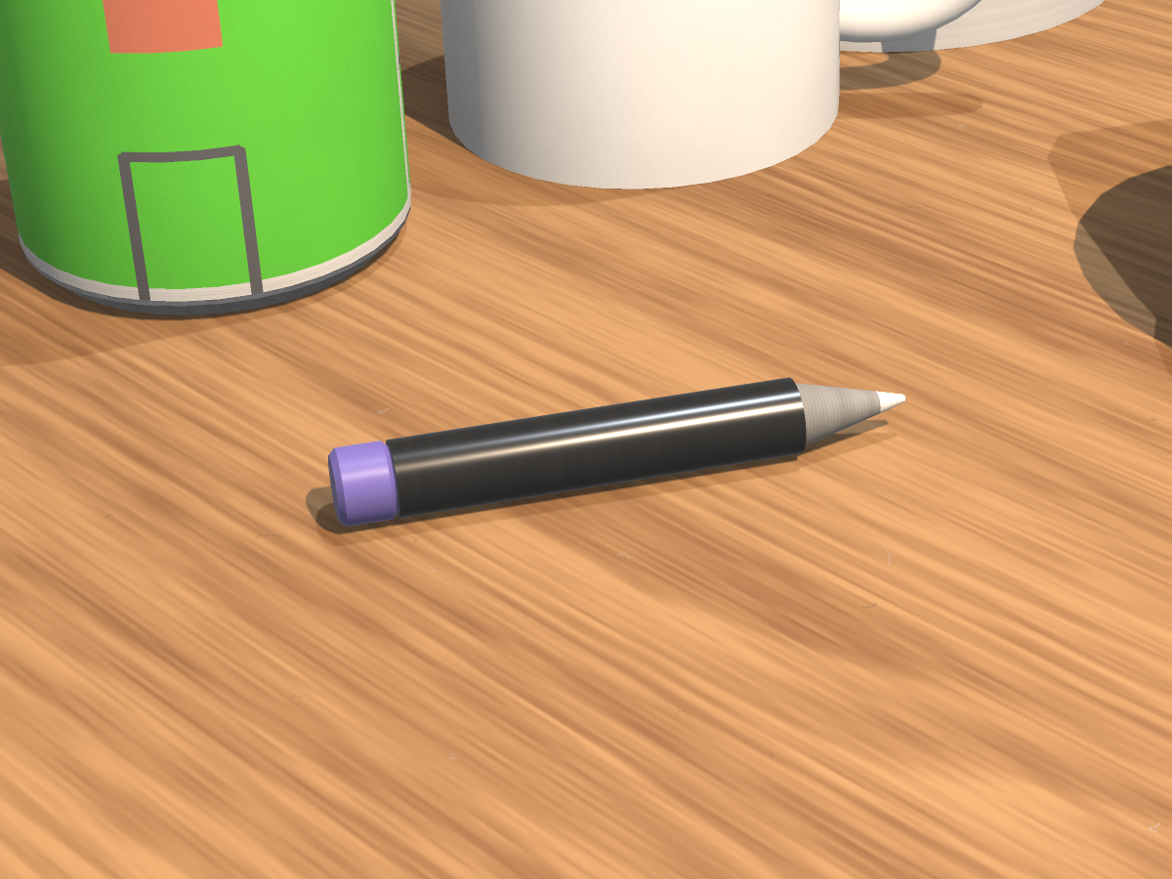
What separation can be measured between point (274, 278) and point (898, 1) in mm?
145

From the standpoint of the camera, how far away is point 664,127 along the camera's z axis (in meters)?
0.47

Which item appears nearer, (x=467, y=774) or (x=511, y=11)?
(x=467, y=774)

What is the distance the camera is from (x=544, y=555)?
36.5 cm

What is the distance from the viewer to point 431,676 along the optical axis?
340 mm

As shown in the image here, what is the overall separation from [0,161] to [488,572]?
0.19 meters

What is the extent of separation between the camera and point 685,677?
33.7cm

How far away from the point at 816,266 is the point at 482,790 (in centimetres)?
15.6

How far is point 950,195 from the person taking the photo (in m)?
0.46

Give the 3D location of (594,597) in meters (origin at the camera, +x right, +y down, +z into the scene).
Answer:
(0.001, 0.023, 0.355)

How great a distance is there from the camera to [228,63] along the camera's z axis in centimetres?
40.7

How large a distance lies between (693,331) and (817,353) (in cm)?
2.3

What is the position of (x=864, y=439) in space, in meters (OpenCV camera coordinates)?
(0.045, 0.000, 0.389)

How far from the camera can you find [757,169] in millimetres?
476

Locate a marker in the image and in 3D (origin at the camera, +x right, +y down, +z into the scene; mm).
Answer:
[590,447], at (1, 1, 372)

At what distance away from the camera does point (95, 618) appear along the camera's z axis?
1.165 ft

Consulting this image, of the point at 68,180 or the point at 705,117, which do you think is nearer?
the point at 68,180

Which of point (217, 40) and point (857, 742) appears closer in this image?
point (857, 742)
